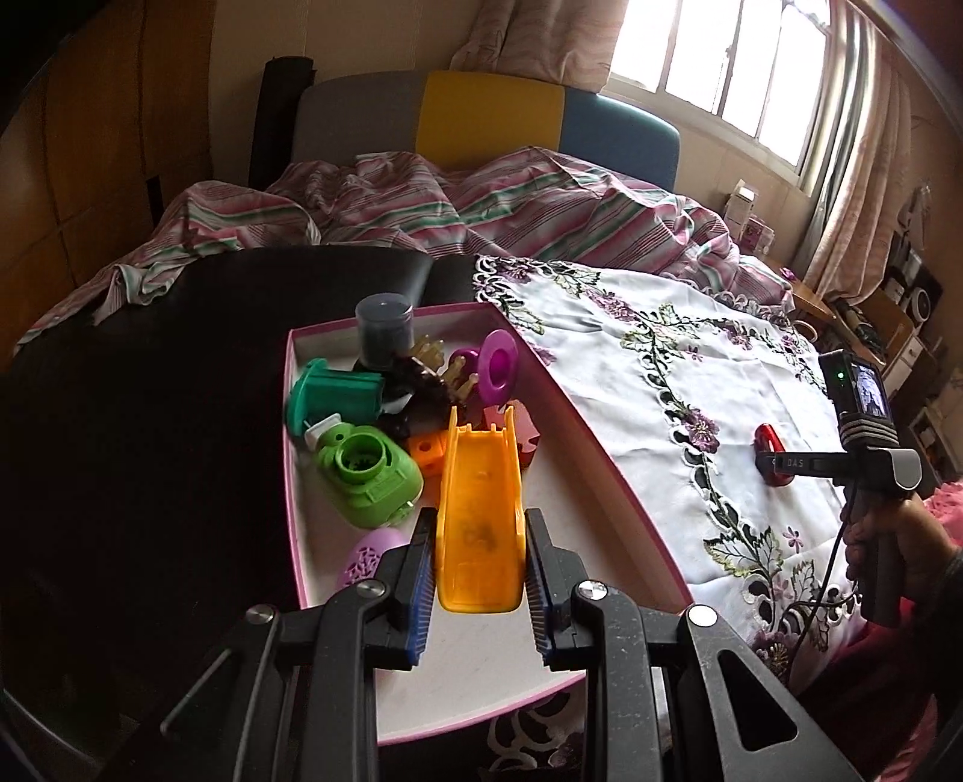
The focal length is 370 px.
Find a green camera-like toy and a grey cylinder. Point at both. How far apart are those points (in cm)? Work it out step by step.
Green camera-like toy: pixel (369, 474), depth ≈ 18.7 cm
Grey cylinder: pixel (383, 328), depth ≈ 24.7 cm
Gap across the image ≈ 9.3 cm
Depth gap = 24.7 − 18.7 = 6.0 cm
Straight-line distance = √(gap across the image² + depth gap²) = √(9.3² + 6.0²) = 11.1 cm
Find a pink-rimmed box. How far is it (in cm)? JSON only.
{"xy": [608, 463], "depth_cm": 22.5}
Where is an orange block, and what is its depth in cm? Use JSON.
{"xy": [429, 452], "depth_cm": 22.5}
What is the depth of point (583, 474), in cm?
24.9
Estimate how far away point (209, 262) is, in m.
0.447
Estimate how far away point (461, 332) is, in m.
0.340
